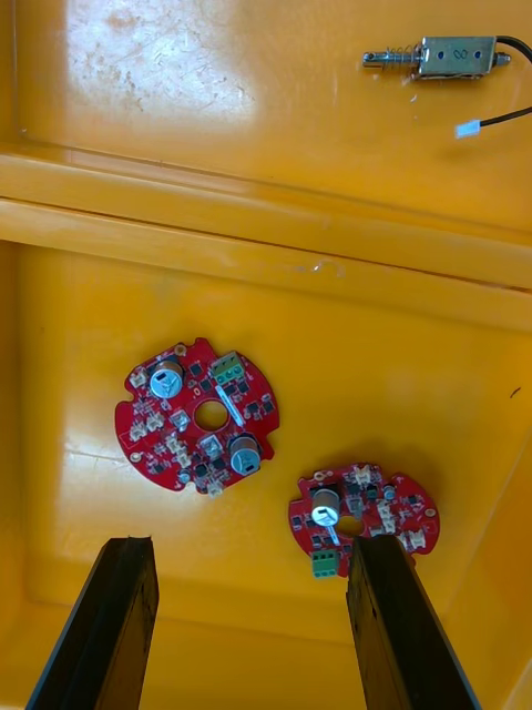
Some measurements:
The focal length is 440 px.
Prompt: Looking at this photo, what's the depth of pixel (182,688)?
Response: About 28.8 centimetres.

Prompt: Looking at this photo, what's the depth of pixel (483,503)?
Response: About 27.3 centimetres.

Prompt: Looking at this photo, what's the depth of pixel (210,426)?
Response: About 25.5 centimetres.

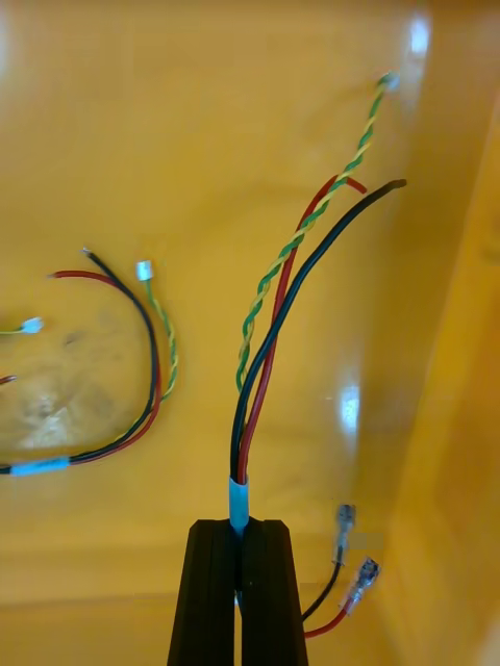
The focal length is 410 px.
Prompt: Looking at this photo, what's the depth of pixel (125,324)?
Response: About 14.4 centimetres.

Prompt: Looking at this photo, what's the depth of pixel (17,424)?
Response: About 15.9 centimetres.

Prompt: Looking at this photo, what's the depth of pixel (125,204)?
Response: About 12.7 centimetres.

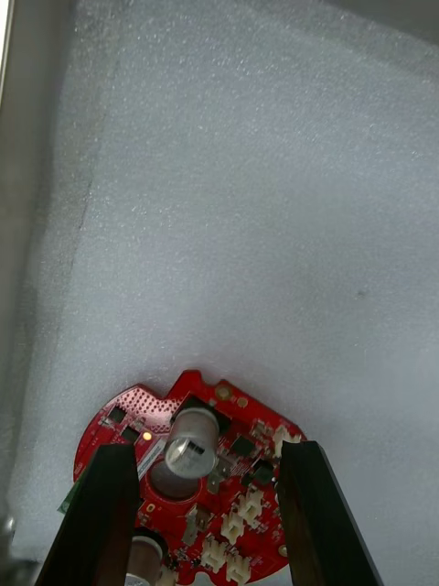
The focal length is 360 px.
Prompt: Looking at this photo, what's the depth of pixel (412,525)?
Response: About 15.2 centimetres.

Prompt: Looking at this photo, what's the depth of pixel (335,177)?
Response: About 11.0 centimetres.

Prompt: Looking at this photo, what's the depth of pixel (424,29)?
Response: About 9.7 centimetres.

